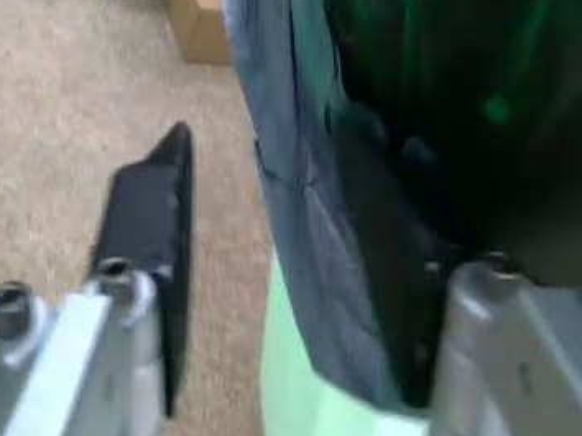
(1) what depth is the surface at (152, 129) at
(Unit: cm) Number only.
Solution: 50
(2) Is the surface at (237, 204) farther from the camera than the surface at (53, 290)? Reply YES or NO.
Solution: YES
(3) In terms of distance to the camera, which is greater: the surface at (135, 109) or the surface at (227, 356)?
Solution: surface at (135, 109)
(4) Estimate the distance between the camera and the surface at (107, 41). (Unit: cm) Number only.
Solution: 53
